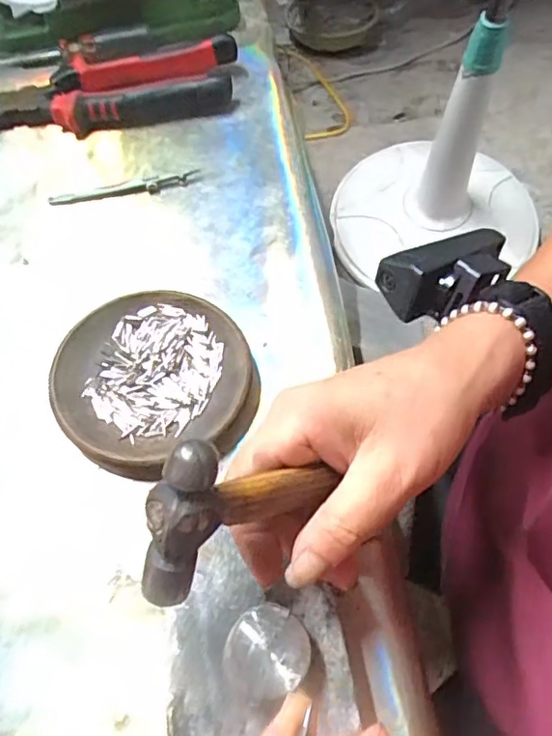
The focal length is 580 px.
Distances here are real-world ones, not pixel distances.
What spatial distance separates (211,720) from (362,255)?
0.88 m

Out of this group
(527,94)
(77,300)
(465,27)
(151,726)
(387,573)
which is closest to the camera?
(151,726)

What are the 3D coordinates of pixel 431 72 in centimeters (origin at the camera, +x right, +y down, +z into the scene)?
(36.0, -68.1, 134.1)

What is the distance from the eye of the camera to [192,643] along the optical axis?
10.07 inches

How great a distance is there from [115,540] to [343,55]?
4.284 ft

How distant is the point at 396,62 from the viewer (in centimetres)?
133.5

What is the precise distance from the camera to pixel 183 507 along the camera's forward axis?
0.634 feet

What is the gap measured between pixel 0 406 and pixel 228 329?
0.14 m

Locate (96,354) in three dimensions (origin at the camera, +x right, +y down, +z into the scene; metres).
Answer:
(-0.109, -0.008, 0.355)

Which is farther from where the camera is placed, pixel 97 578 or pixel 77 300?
pixel 77 300

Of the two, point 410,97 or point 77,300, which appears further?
point 410,97

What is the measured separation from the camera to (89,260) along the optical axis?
0.40 m

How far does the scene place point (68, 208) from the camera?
1.361 feet

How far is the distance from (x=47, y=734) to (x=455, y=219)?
949mm

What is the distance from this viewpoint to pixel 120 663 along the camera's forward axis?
285 millimetres

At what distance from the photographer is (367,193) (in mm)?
1057

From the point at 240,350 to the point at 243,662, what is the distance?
0.17m

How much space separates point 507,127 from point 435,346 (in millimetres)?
1108

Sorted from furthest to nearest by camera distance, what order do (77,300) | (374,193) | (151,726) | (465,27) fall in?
(465,27) > (374,193) > (77,300) > (151,726)

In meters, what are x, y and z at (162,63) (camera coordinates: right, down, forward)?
(-0.090, -0.241, 0.460)

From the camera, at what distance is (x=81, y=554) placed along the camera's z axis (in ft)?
1.00

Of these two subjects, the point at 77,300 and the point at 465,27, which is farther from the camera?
the point at 465,27

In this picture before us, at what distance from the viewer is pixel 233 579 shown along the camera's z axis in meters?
0.27
